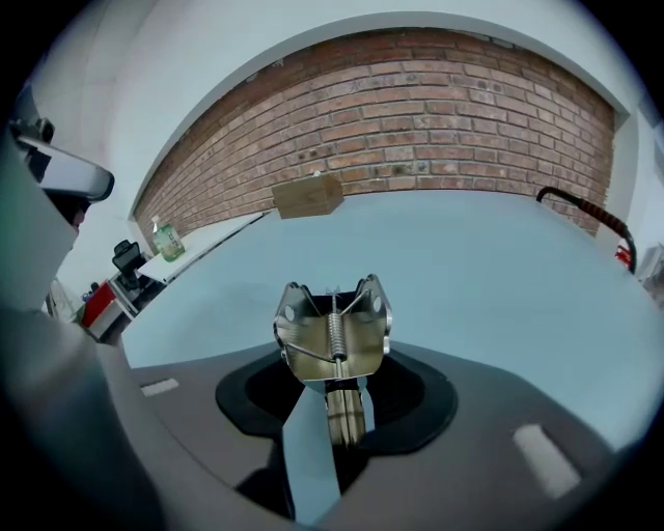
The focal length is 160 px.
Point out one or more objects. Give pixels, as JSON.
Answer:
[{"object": "metal clip", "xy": [333, 337]}]

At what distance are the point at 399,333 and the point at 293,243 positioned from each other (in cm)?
27.6

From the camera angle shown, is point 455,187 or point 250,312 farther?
point 455,187

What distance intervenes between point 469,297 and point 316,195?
1.388 ft

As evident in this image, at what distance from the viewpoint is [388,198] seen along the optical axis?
19.20 inches

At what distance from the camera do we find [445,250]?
8.06 inches

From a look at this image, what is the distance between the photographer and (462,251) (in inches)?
7.63

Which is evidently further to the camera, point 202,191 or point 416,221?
point 202,191

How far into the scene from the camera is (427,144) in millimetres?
440

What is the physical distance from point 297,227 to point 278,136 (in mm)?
502

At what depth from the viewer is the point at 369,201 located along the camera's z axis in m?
0.492

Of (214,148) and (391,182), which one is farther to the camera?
(214,148)

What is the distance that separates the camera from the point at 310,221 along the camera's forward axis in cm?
43.2

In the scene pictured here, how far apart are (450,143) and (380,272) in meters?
0.615

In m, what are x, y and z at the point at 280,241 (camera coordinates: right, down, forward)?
(-0.124, -0.047, 0.359)

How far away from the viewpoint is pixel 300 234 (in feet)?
1.200

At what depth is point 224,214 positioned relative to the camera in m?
0.892

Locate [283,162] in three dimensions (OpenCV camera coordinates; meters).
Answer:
(-0.223, -0.448, 0.623)
